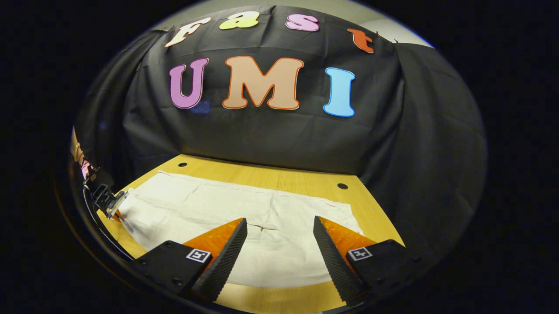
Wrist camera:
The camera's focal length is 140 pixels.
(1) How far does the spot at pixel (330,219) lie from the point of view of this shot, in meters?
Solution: The camera is 0.357 m from the spot at pixel (330,219).
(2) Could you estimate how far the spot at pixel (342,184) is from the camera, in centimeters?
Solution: It's about 56.5 cm away.
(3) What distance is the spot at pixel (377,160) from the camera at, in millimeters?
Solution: Looks like 675 mm.
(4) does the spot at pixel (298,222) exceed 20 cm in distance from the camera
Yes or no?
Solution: Yes.
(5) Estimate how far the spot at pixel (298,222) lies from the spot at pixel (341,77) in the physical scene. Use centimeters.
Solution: They're about 66.9 cm apart.
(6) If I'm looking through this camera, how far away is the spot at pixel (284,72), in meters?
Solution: It's roughly 0.453 m from the lens.
